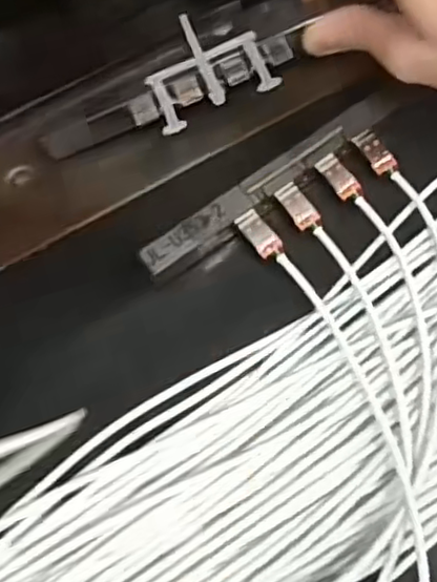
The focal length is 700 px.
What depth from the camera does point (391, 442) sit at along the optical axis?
10.87 inches

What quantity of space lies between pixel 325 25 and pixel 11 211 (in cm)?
18.5

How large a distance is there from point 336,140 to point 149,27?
126 mm

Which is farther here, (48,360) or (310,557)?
(48,360)

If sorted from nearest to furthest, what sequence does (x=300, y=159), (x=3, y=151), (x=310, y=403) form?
(x=310, y=403) < (x=300, y=159) < (x=3, y=151)

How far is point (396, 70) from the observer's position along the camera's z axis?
30.8 centimetres

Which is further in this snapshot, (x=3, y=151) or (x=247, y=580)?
(x=3, y=151)

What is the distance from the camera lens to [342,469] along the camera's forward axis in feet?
0.943

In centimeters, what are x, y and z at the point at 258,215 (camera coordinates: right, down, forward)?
(2.0, -3.7, 34.2)

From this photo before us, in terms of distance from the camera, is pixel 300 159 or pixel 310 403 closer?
pixel 310 403

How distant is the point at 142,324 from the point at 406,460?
164 mm

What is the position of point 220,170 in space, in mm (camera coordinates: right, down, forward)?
(1, -70, 398)

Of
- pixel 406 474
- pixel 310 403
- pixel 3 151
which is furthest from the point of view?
pixel 3 151

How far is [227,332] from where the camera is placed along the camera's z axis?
387mm

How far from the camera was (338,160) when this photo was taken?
1.122ft

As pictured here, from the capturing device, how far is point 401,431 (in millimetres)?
279

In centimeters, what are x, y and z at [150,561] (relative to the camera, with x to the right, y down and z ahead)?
(-2.4, 10.0, 28.8)

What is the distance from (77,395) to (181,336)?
0.060 m

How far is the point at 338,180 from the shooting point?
33.8cm

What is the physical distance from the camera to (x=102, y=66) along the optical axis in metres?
0.378

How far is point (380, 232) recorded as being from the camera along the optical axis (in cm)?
32.2

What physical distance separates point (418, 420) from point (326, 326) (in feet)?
0.184

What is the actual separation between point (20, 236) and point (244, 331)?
0.127m
